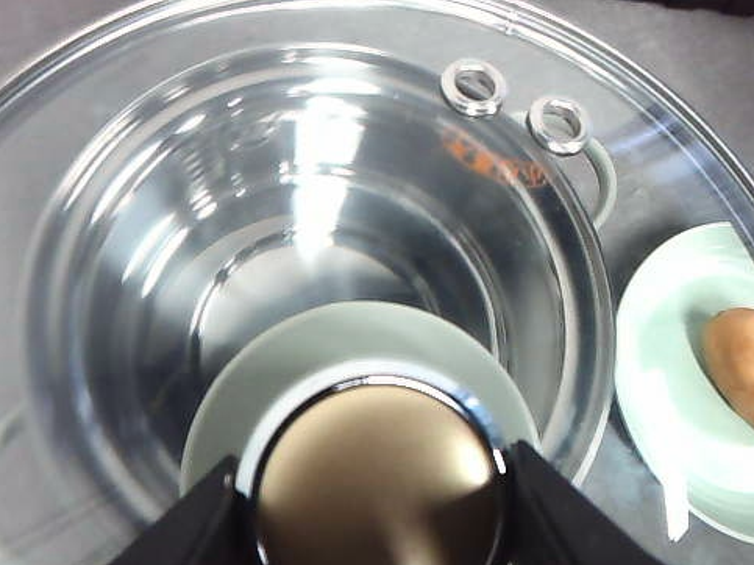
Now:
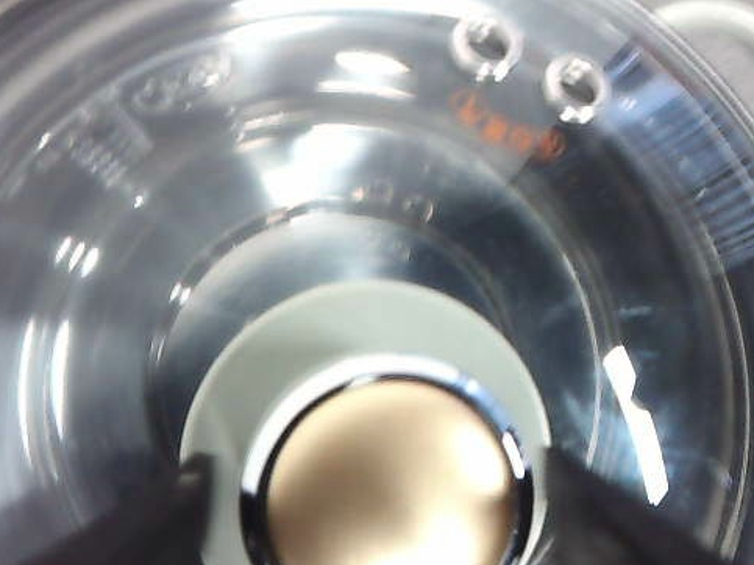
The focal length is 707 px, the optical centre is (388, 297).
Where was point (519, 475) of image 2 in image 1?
moved
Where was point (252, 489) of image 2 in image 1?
moved
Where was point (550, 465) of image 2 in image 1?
on the gripper
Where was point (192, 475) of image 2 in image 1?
on the gripper
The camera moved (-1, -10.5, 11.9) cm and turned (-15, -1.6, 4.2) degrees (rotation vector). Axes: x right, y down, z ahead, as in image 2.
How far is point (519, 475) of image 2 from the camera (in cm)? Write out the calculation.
Match in image 1: it moved, so can't triangulate
Depth by eye ≈ 11.1 cm
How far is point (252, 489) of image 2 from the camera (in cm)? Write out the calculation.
Match in image 1: it moved, so can't triangulate
Depth by eye ≈ 10.6 cm
